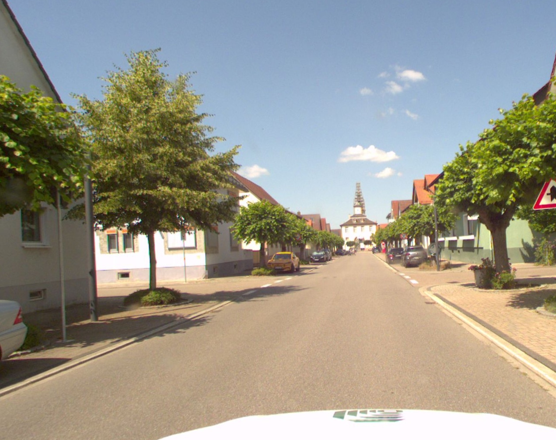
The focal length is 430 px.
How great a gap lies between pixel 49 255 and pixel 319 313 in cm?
980

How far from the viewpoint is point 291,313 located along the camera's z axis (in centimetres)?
1061

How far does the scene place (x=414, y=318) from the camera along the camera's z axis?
28.8 ft

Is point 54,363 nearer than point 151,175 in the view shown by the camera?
Yes

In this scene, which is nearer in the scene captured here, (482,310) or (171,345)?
(171,345)

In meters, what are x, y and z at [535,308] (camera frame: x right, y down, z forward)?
(5.73, 1.92, 8.53)

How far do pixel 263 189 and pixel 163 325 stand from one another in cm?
5218

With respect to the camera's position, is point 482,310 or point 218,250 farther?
point 218,250

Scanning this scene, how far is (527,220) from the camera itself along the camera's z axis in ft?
81.9

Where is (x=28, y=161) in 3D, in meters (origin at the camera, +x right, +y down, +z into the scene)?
(-4.09, -0.94, 8.36)

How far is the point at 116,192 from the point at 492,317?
41.8 ft

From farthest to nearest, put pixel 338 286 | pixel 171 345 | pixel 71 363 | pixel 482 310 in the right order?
1. pixel 338 286
2. pixel 482 310
3. pixel 171 345
4. pixel 71 363

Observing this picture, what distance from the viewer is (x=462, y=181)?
40.7 feet

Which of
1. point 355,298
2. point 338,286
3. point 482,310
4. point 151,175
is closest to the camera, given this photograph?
point 482,310

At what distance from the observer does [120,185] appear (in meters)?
14.5

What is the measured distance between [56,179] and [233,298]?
8252 millimetres

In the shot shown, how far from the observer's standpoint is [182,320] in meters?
11.1

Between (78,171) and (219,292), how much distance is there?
10.7m

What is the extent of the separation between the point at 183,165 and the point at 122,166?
1.89m

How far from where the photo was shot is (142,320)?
11536 mm

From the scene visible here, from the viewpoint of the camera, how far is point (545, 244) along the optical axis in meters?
22.3

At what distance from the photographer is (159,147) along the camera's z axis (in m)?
13.5

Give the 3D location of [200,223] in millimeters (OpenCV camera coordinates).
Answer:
(-2515, 159, 15889)
